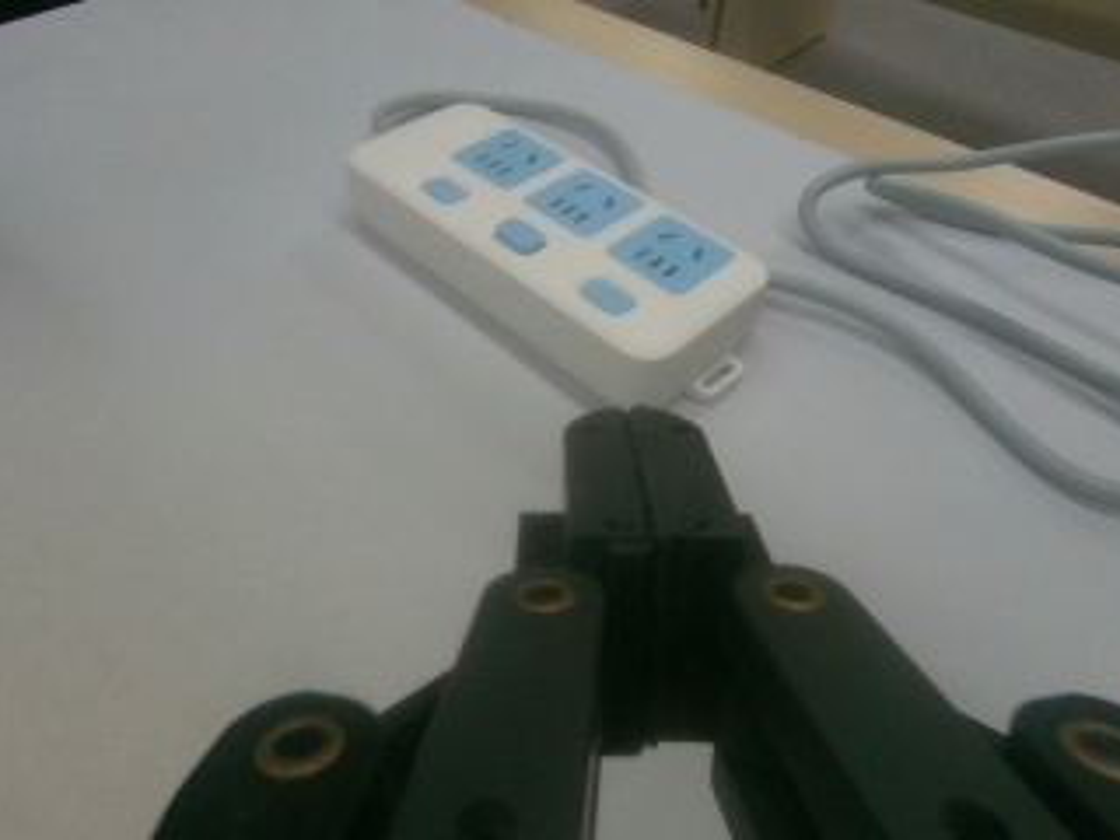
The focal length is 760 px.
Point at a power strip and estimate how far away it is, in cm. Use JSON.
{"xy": [603, 278], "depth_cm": 25.6}
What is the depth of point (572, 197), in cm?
28.7
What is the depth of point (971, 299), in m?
0.292
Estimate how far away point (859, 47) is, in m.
2.023
